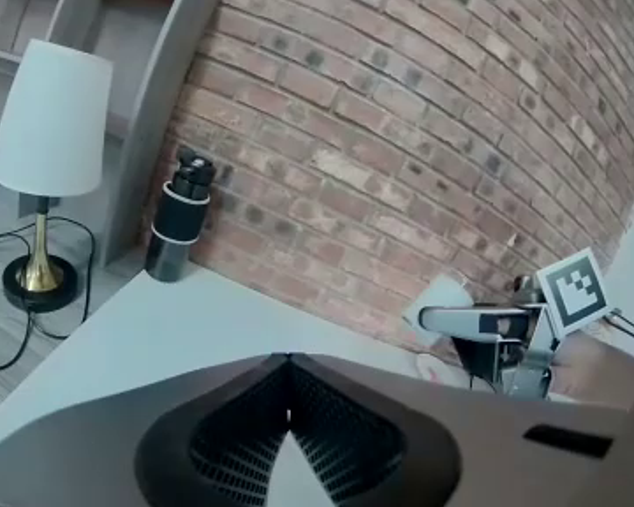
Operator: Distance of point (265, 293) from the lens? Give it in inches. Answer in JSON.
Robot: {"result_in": 25.0}
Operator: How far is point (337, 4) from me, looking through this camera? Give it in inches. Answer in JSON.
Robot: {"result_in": 15.5}
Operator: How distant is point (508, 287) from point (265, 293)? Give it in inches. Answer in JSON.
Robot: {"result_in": 26.0}
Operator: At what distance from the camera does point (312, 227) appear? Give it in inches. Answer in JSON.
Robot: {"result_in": 22.6}
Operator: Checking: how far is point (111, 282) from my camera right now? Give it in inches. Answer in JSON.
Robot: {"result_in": 16.7}
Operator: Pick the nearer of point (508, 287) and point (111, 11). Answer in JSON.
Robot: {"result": "point (111, 11)"}
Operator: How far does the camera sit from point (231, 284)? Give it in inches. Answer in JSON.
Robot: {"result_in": 23.8}
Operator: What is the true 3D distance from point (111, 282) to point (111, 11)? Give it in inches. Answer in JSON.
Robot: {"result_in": 22.8}
